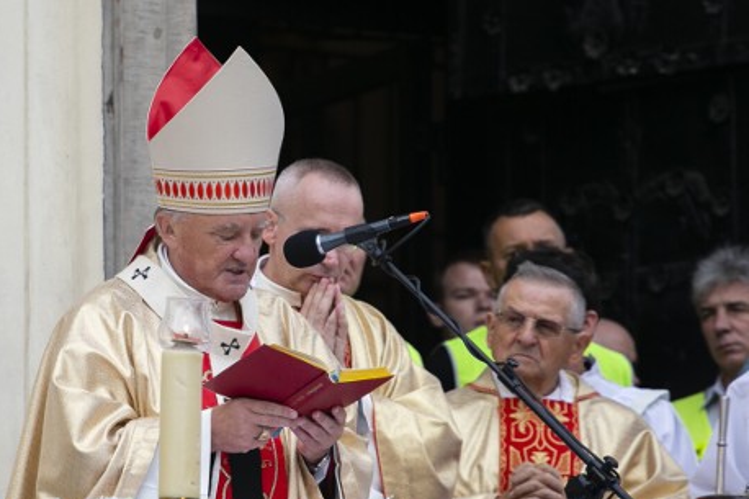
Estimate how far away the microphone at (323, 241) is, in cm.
1391.4
